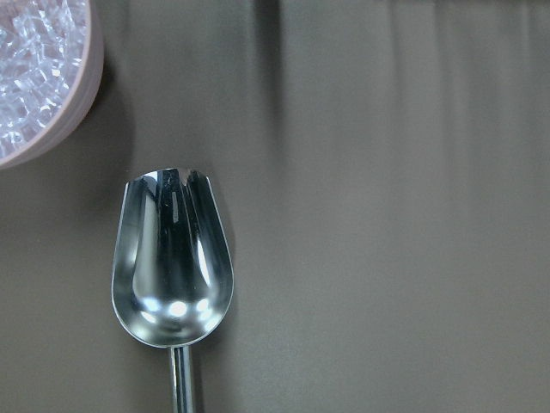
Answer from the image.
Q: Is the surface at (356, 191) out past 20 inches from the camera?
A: no
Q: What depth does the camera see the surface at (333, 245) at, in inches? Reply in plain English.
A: Somewhere near 14.4 inches.
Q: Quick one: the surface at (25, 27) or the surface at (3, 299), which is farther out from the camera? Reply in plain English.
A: That would be the surface at (3, 299).
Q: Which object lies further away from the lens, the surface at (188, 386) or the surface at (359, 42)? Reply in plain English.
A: The surface at (359, 42), I'd say.
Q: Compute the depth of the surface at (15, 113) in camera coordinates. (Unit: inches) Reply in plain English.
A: I'd say 11.5 inches.
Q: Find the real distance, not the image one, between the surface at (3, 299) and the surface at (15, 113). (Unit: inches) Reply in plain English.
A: I get 6.9 inches.
